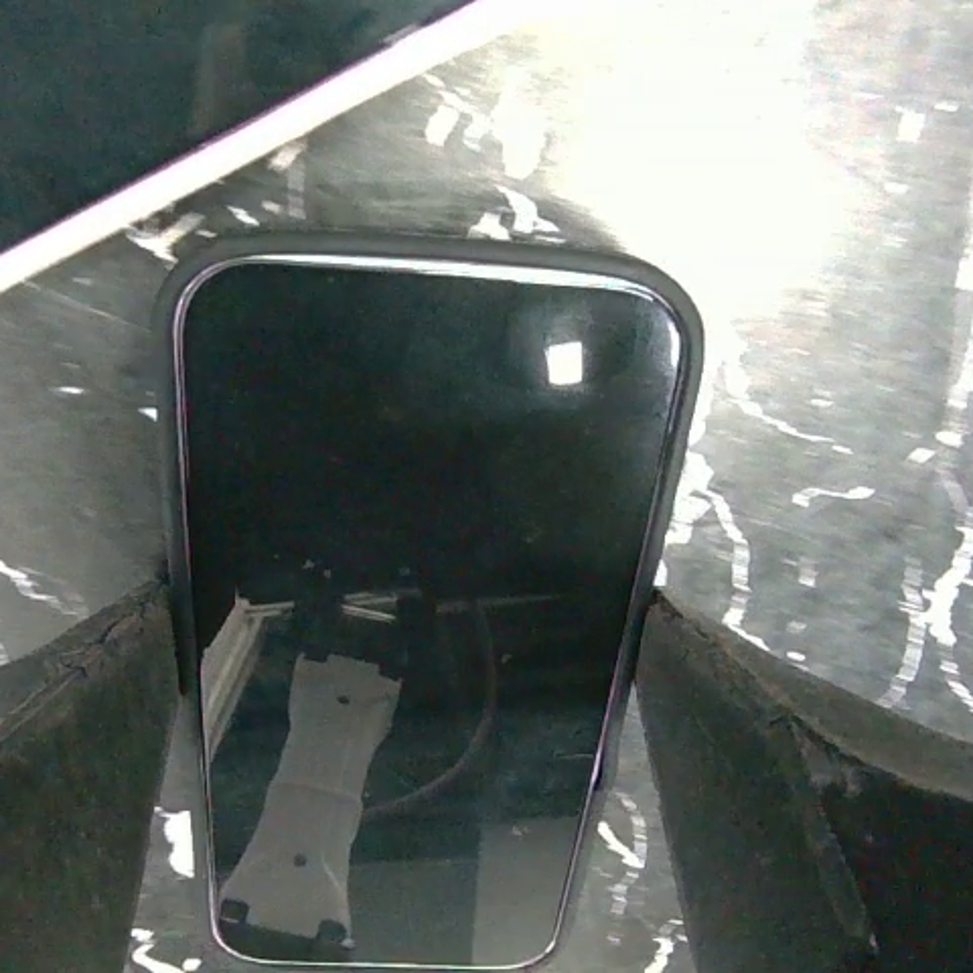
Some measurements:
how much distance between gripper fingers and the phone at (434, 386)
approximately 1.8 inches
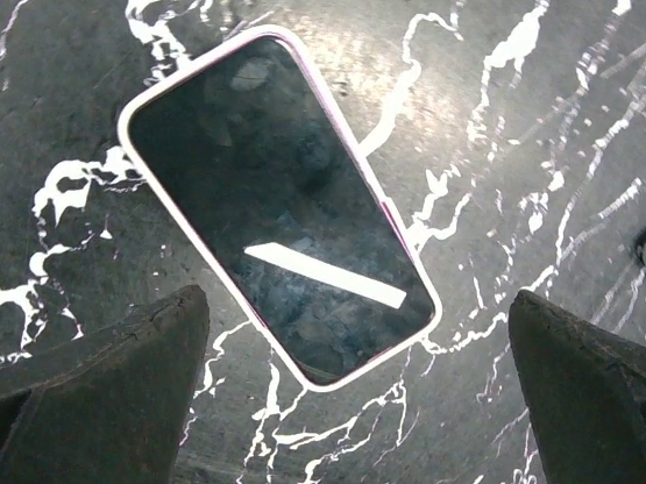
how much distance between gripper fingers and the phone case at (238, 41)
approximately 4.1 inches
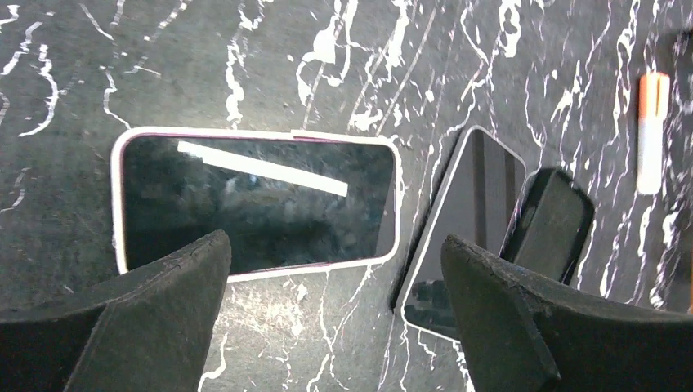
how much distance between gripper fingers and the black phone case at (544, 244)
approximately 8.9 inches
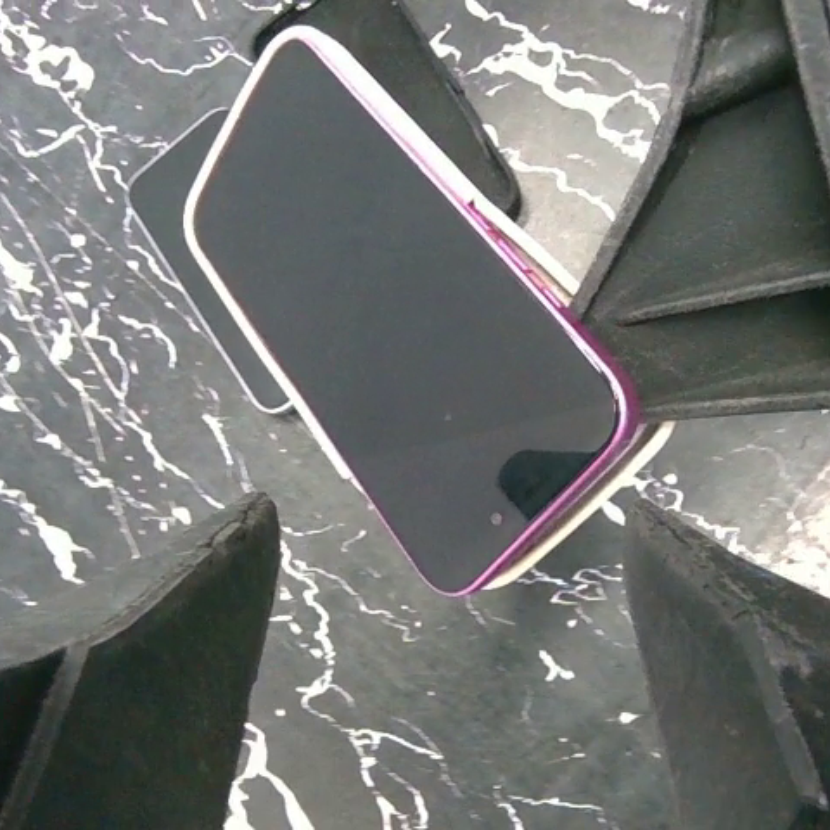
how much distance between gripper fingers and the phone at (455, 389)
approximately 1.6 inches
